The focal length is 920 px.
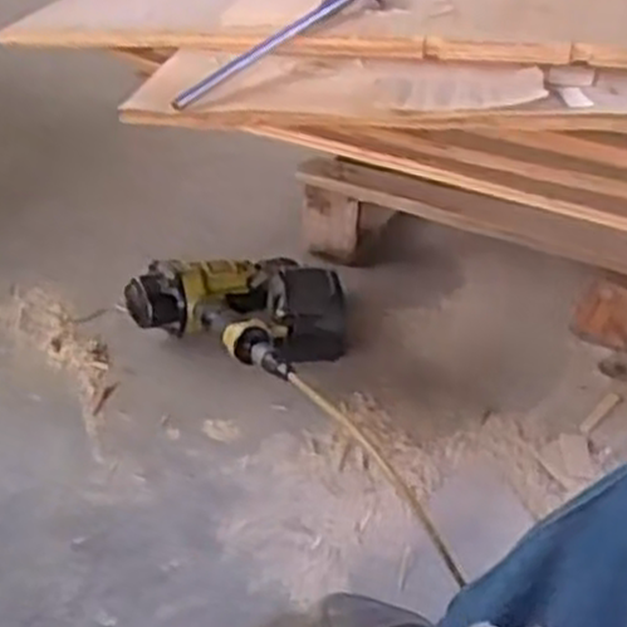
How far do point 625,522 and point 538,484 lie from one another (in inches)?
21.92

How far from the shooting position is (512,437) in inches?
43.72

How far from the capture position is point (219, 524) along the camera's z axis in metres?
1.006

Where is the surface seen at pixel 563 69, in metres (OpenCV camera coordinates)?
(0.289, -0.282, 1.043)

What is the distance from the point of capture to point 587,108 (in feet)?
3.172

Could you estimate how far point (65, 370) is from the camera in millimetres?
1207

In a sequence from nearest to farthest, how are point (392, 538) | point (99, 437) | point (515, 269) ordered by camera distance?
point (392, 538) < point (99, 437) < point (515, 269)

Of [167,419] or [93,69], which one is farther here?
[93,69]

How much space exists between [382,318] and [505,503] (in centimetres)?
35.5

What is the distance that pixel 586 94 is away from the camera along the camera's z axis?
1007mm

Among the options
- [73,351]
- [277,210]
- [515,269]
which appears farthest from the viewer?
[277,210]

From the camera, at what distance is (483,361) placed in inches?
48.62

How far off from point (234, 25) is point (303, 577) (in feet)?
2.417

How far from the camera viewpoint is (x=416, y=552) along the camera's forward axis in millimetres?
952

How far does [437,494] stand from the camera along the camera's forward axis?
3.354 feet

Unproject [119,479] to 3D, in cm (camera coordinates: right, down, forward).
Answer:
(-22.0, 18.9, 106.1)

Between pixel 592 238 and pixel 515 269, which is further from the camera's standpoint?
pixel 515 269

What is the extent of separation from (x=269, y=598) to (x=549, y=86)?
0.628m

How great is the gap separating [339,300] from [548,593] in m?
0.640

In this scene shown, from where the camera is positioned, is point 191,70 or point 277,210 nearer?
point 191,70

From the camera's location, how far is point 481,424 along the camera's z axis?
1131 millimetres

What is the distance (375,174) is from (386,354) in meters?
0.302

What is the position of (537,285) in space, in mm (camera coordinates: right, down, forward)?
(330, -41, 1338)
